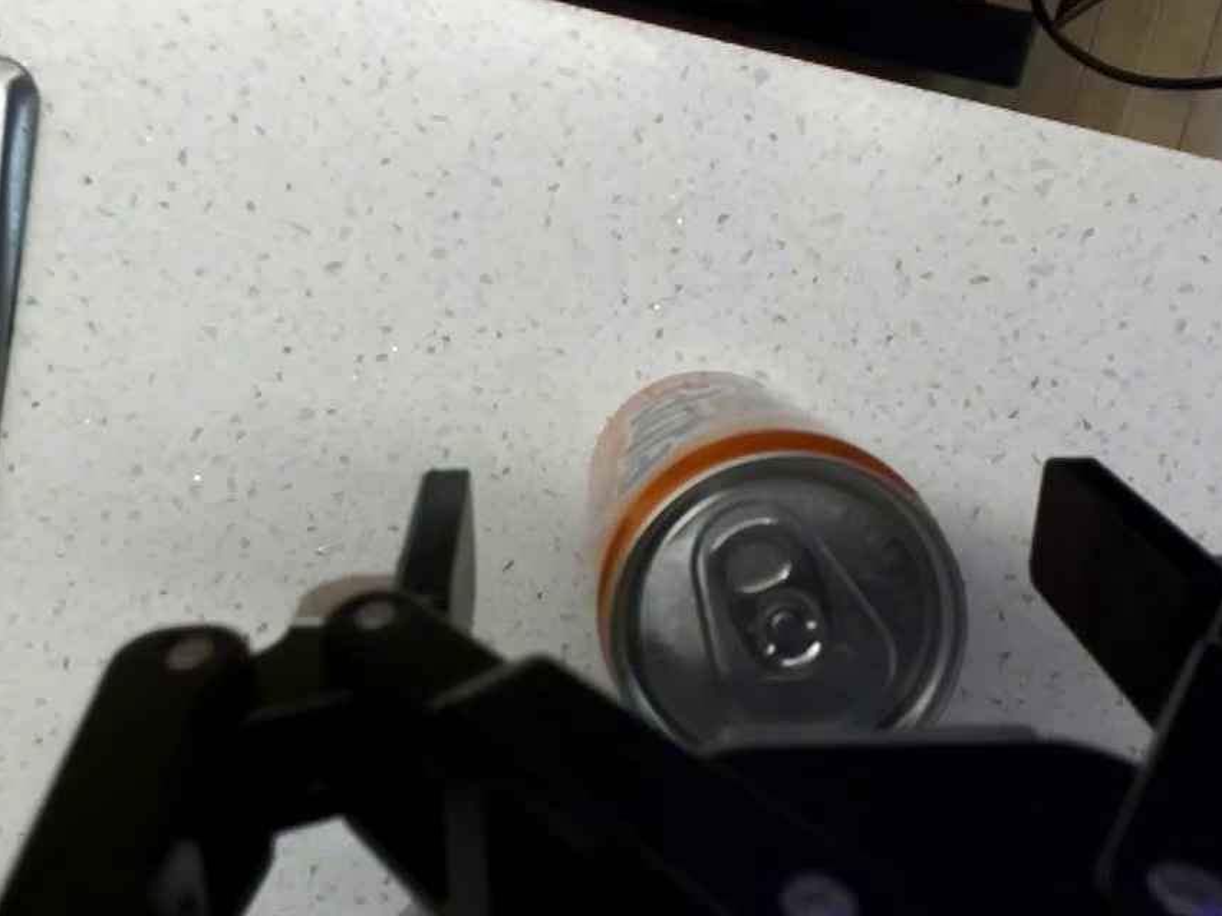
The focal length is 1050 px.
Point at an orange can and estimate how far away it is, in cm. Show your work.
Position in the image: (781, 583)
Edges: (597, 565), (945, 542)
Size in pixels = √((945 - 597)² + (565 - 542)²) = 349 px
Physical size ≈ 5.2 cm
Distance from the camera = focal length · physical size / size in pixels = 1050 · 5.2 / 349 = 15.6 cm
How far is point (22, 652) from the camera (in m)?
0.26
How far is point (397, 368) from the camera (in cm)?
25.6
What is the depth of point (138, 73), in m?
0.25
